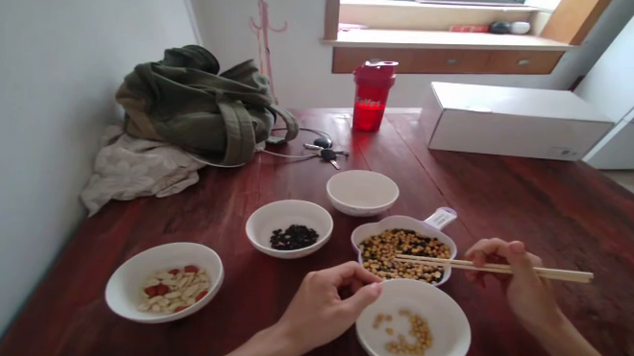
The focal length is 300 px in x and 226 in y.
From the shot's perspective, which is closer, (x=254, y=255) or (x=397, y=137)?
(x=254, y=255)

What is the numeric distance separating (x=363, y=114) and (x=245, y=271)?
543 millimetres

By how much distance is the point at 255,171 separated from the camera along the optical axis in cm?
61.9

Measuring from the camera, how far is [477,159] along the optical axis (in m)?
0.68

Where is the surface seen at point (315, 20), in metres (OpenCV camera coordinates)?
(-0.001, -1.048, 1.609)

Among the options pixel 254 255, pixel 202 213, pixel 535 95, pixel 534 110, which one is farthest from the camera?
pixel 535 95

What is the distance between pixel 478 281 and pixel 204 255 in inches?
14.01

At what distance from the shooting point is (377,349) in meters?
0.32

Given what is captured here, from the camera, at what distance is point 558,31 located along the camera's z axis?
1.95 m

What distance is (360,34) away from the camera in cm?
179.4

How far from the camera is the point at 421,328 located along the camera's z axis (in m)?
0.33

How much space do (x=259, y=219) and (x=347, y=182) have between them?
166 mm

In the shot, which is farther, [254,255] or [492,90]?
[492,90]

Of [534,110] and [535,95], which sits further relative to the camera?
[535,95]

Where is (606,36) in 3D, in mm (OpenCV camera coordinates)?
(1683, -1084, 1754)

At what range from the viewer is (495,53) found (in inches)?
75.83

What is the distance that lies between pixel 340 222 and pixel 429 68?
189.7cm

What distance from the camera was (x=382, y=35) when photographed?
5.934 ft

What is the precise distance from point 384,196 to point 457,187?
19.6 cm

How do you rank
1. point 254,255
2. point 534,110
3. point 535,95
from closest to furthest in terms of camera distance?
point 254,255
point 534,110
point 535,95

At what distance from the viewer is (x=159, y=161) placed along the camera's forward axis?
54.2 centimetres

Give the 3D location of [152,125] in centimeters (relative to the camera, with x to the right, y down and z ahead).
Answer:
(-29.3, -12.2, 56.7)

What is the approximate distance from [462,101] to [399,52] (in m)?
1.40
